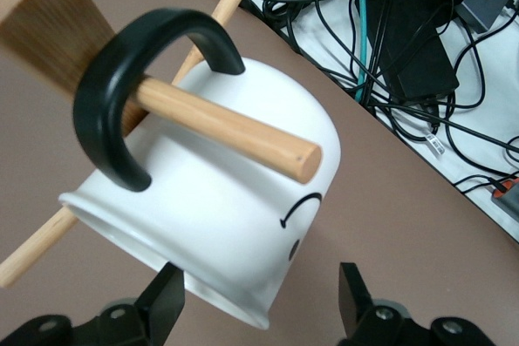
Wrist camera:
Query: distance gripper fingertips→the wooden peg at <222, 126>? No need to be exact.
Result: Around 11 centimetres
